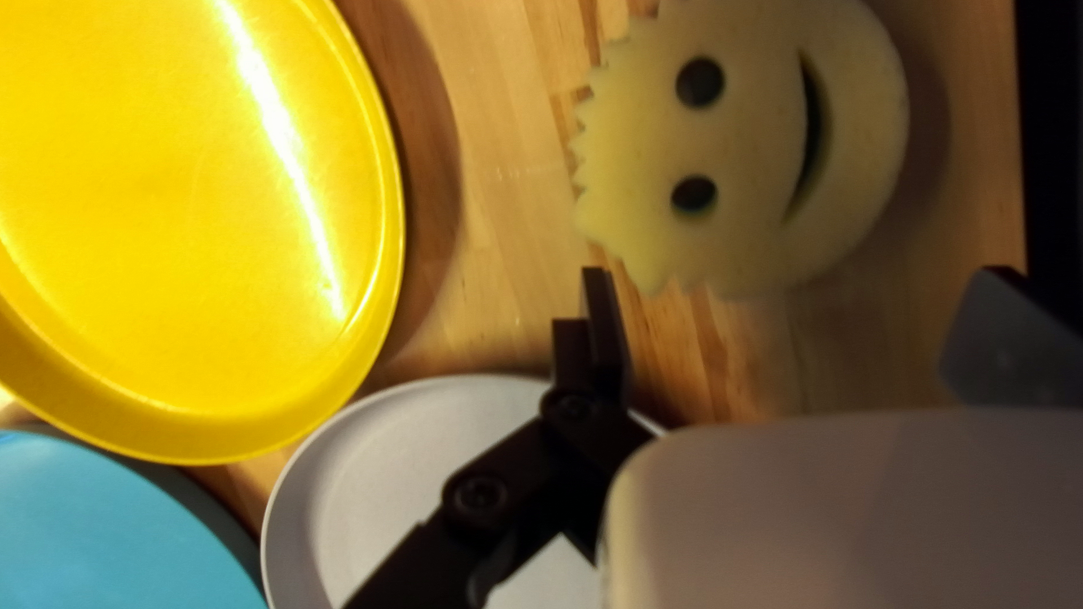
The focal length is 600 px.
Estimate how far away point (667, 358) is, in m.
0.25
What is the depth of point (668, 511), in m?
0.07
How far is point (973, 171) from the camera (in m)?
0.21
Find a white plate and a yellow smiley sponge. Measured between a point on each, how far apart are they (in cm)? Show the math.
White plate: pixel (370, 468), depth ≈ 29.1 cm
Yellow smiley sponge: pixel (739, 146), depth ≈ 18.2 cm
Difference in the image plane ≈ 19.1 cm
Depth difference = 29.1 − 18.2 = 10.9 cm
Total distance = √(difference in the image plane² + depth difference²) = √(19.1² + 10.9²) = 22.0 cm
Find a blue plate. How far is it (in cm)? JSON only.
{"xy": [122, 540], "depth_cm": 33.7}
